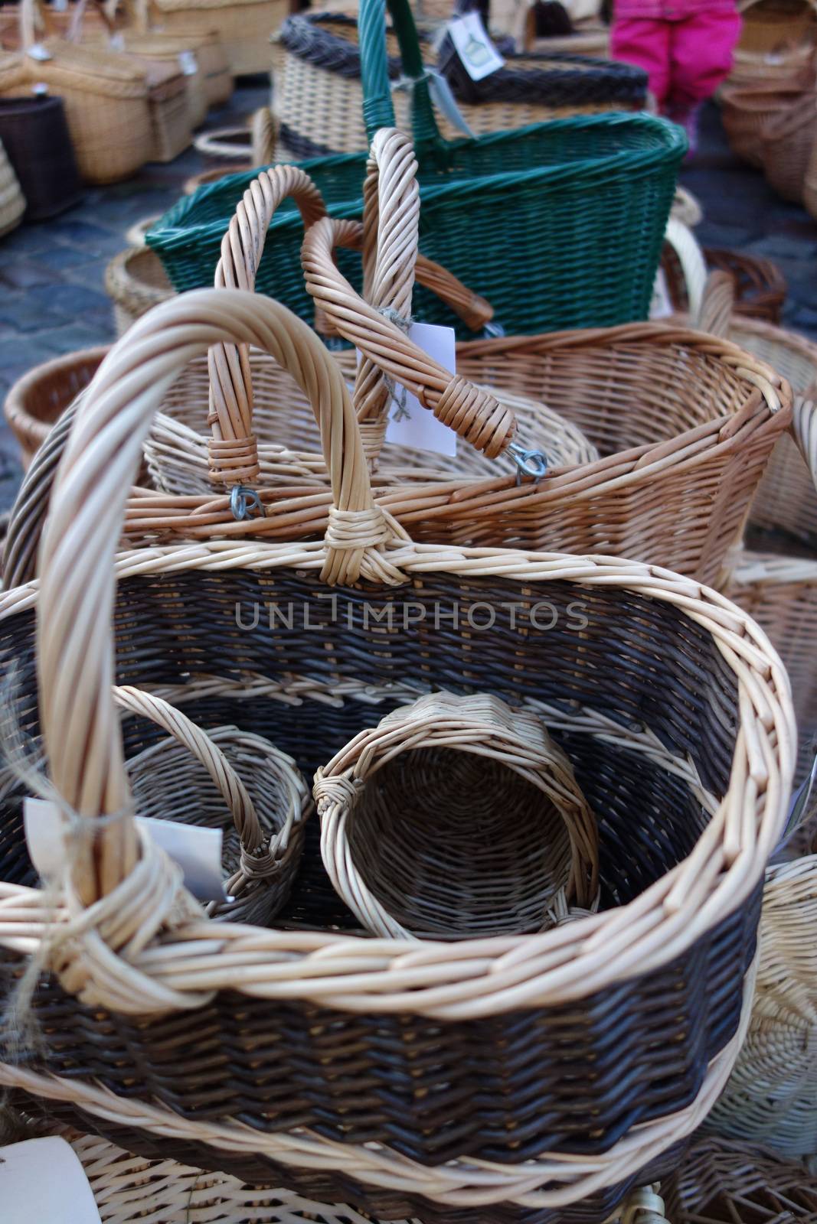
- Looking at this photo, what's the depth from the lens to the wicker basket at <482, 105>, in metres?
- 1.390 metres.
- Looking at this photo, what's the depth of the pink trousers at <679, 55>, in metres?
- 2.126 metres.
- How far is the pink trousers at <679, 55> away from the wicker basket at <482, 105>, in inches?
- 35.9 inches.
